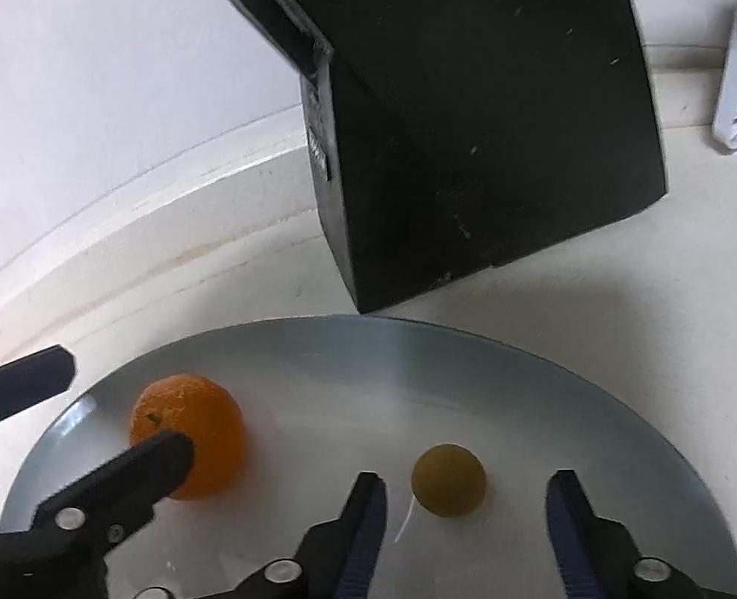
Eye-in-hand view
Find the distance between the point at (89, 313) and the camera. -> approx. 28.8 centimetres
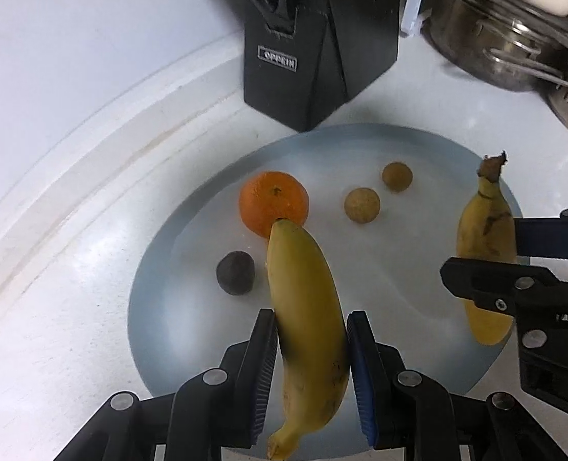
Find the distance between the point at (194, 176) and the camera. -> approx. 26.5 centimetres
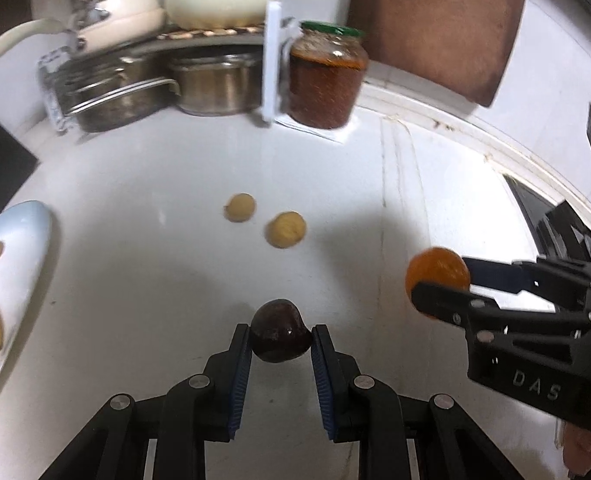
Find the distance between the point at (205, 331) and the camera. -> approx. 15.6 centimetres
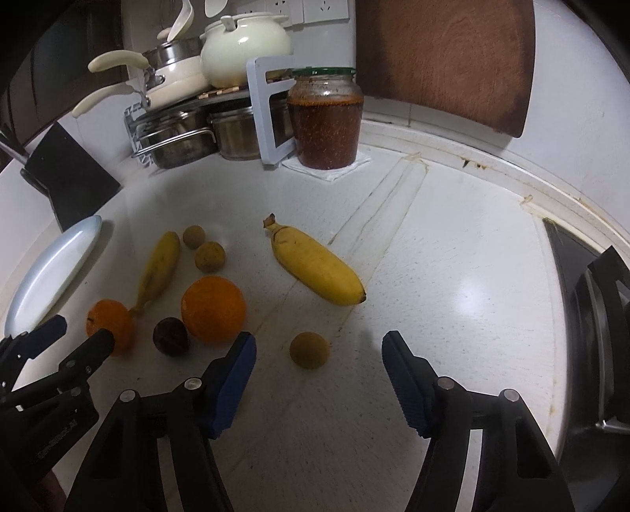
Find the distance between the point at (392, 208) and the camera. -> approx. 25.3 centimetres
